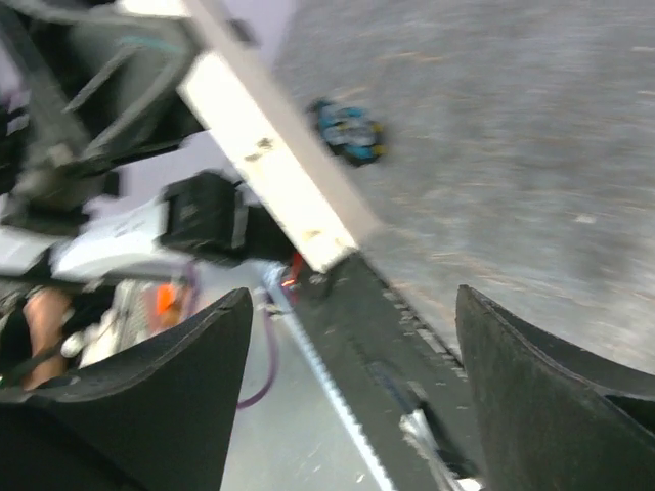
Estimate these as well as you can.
Q: depth of the surface at (610, 207)
Answer in inches. No need to be exact. Digits only.
A: 9
Q: depth of the surface at (529, 205)
Answer in inches. No need to be exact. Digits only.
A: 11
Q: depth of the surface at (427, 106)
Answer in inches. No need to be exact. Digits only.
A: 15
Q: depth of the surface at (392, 446)
Answer in inches. No need to be exact. Digits only.
A: 14
Q: depth of the surface at (88, 377)
Answer in inches. No need to be exact. Digits only.
A: 3
Q: depth of the surface at (266, 407)
Answer in inches. No need to be exact. Digits only.
A: 21
